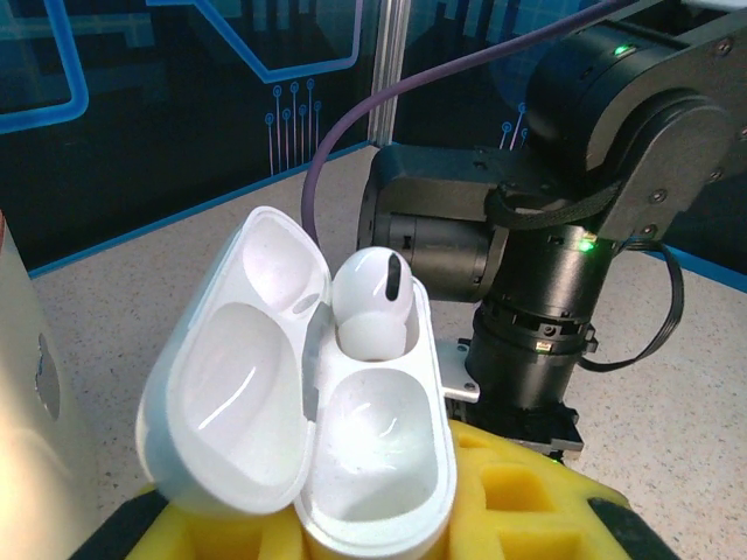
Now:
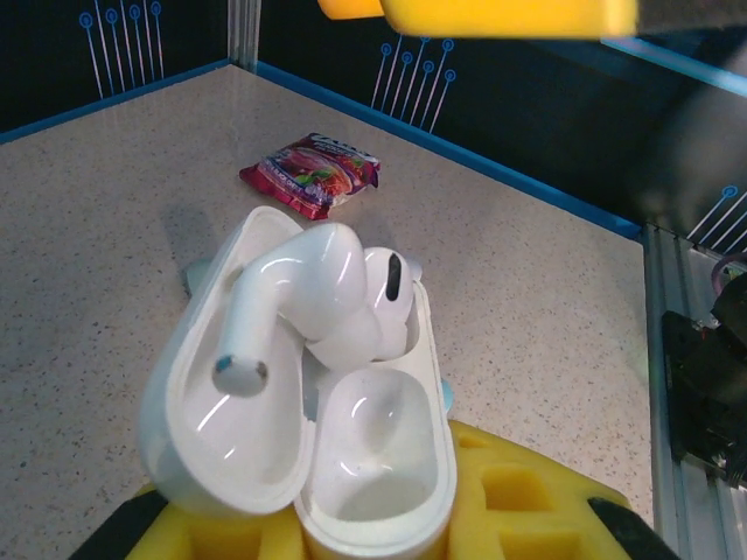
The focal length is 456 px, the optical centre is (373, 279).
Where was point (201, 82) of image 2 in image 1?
[346, 160]
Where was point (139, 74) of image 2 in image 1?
[300, 156]
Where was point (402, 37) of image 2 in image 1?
[520, 115]
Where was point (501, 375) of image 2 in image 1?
[619, 420]
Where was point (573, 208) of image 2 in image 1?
[702, 270]
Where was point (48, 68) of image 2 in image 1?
[240, 154]
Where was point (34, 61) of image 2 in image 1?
[232, 150]
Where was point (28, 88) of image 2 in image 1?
[225, 169]
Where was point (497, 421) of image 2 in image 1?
[615, 463]
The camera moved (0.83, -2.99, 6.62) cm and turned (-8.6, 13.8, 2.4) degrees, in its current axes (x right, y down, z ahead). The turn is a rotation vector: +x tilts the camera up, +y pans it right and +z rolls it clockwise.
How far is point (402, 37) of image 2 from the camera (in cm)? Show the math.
Match in image 1: (520, 115)
Lens distortion: small
Without the rotation = (520, 115) rotated by (8.6, -13.8, -2.4) degrees = (403, 38)
Shift in x = 403 - 402 = 1 px, too small to triangulate
Estimated depth ≈ 68.7 cm
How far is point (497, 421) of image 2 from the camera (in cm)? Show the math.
Match in image 1: (615, 463)
Lens distortion: small
Without the rotation = (615, 463) rotated by (8.6, -13.8, -2.4) degrees = (486, 368)
Shift in y = 368 - 421 = -53 px
Pixels from centre = 368 - 279 = 89 px
Depth = (focal length · move down - pixels from centre · move ahead) / shift = (456 · (-2.99) - 89 · 6.62) / (-53) = (-1363.44 - 589.18) / (-53) = -1952.62 / (-53) = 36.8 cm
